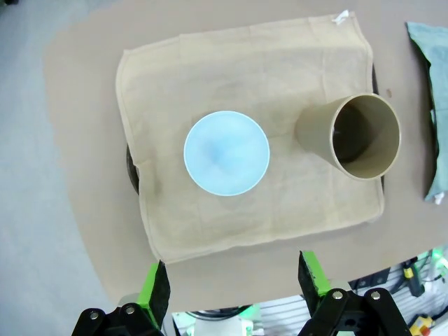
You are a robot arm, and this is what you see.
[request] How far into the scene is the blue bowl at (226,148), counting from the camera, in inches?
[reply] Roughly 14.3 in.
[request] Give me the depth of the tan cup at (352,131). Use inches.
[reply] Roughly 12.6 in.
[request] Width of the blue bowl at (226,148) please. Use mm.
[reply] Roughly 117 mm.
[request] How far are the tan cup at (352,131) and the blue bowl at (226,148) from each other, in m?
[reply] Roughly 0.182 m.
